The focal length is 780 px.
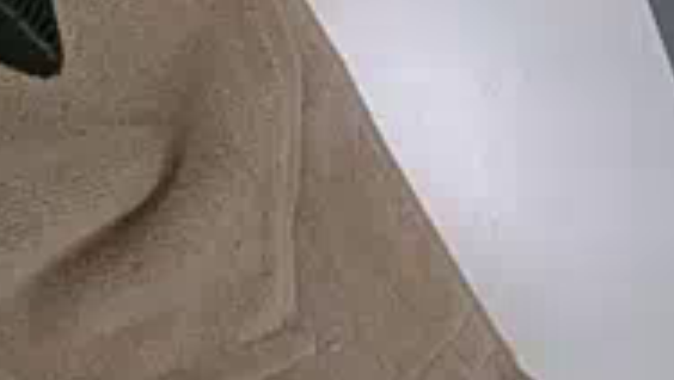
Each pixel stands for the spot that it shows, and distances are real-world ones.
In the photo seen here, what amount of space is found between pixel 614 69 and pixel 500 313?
0.569ft

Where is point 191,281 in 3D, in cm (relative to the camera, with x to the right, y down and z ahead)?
(-5.8, 3.7, 31.0)

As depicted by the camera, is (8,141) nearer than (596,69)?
Yes

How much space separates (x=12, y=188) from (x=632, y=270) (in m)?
0.413

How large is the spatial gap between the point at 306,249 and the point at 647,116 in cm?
28.2

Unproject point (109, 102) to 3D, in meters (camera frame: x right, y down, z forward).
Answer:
(-0.083, -0.032, 0.291)

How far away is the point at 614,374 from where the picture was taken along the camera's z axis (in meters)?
0.520

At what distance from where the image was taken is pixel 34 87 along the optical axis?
276mm

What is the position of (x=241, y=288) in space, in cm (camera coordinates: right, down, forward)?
(-4.0, 4.3, 33.2)

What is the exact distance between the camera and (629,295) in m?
0.521

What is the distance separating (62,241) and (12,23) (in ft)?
0.369

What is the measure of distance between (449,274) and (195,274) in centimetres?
15.7

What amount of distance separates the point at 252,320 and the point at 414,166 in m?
0.121

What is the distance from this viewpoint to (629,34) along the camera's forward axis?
19.56 inches

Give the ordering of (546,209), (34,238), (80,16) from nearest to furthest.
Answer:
1. (34,238)
2. (80,16)
3. (546,209)

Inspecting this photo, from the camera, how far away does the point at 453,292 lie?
16.44 inches

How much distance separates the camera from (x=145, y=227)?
292mm

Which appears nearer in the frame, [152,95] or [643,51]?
[152,95]

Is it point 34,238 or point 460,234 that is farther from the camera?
point 460,234

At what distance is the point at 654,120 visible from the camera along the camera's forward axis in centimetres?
52.1

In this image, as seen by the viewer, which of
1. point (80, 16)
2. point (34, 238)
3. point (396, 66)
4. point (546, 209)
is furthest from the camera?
point (546, 209)

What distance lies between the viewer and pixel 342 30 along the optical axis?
0.370 metres

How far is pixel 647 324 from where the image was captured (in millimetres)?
537
